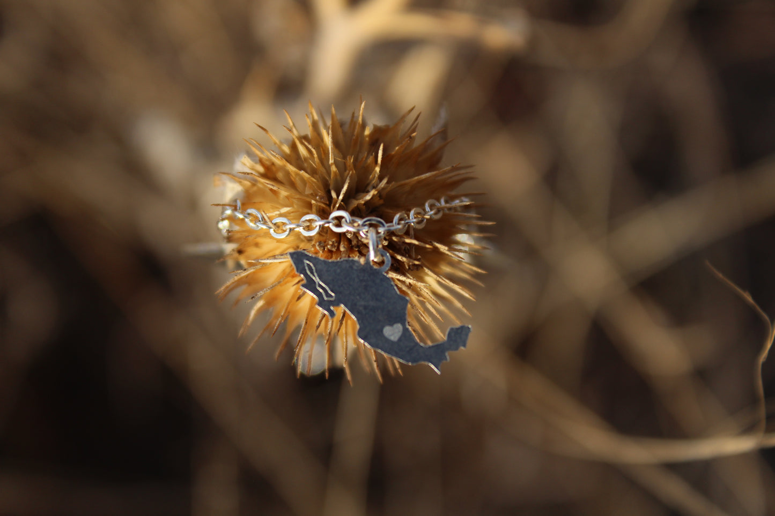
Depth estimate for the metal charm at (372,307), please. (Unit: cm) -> Its depth is about 5.9 cm.
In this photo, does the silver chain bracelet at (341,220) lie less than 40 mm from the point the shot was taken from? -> No.
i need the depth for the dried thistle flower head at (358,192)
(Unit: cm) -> 6.6 cm or so.
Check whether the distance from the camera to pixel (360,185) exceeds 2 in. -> Yes.
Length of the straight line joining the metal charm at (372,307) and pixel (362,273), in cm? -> 0.4 cm or so.
